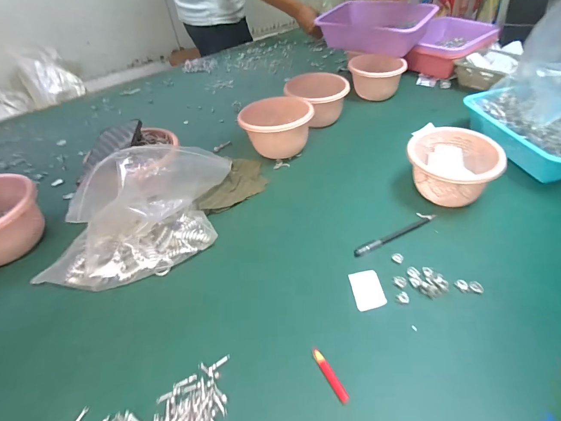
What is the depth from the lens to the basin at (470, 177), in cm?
55.8
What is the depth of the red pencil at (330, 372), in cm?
35.8
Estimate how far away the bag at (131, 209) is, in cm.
46.6
